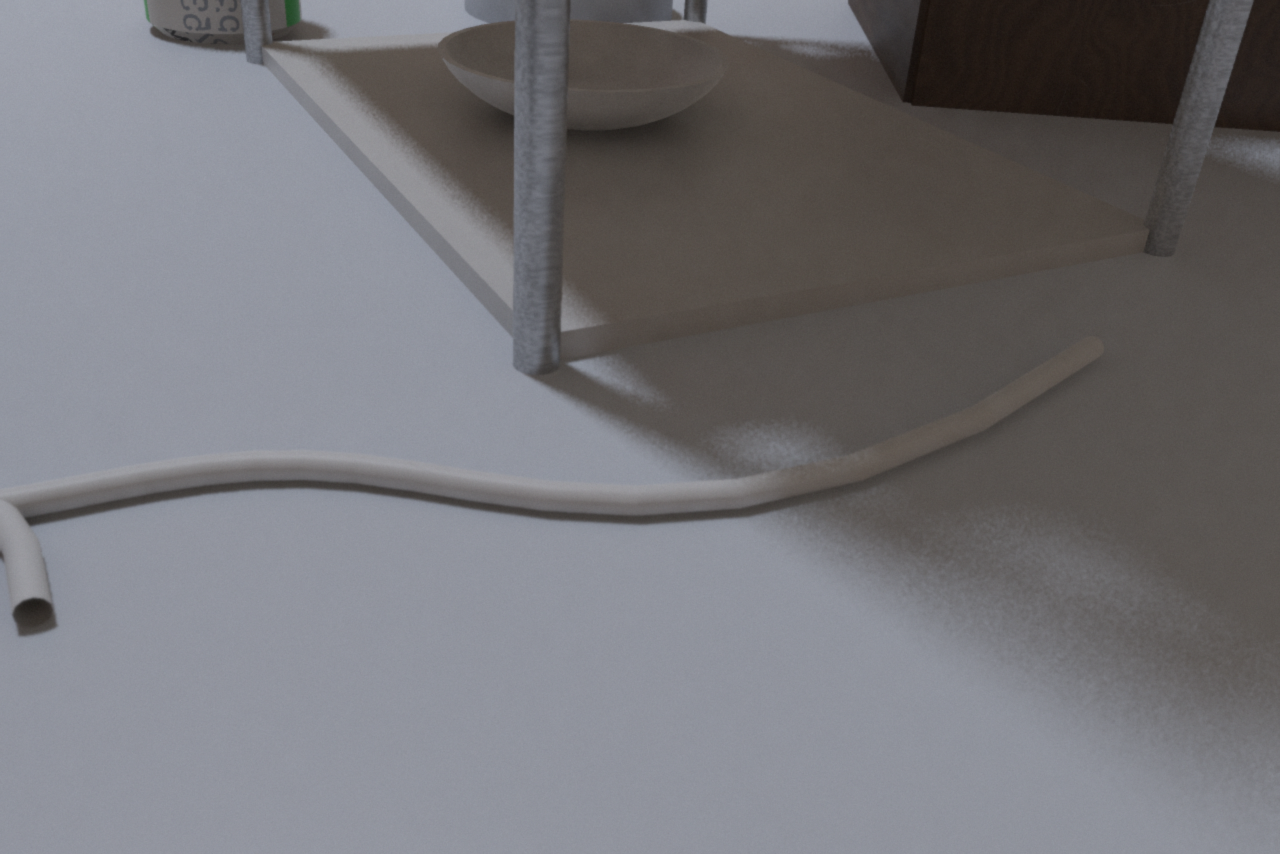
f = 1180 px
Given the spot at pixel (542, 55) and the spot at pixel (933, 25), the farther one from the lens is the spot at pixel (933, 25).
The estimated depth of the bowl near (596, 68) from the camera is forty-nine centimetres.
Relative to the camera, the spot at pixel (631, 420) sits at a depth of twenty-eight centimetres.
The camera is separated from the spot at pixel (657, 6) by sixty-three centimetres.
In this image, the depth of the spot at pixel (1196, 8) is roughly fifty-one centimetres.
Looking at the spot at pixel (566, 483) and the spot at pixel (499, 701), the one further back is the spot at pixel (566, 483).
